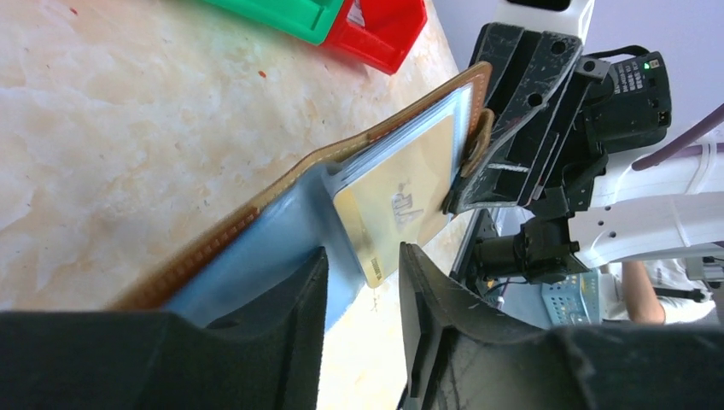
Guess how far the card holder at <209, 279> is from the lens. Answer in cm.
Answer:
9.8cm
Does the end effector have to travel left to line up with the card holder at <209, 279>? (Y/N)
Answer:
Y
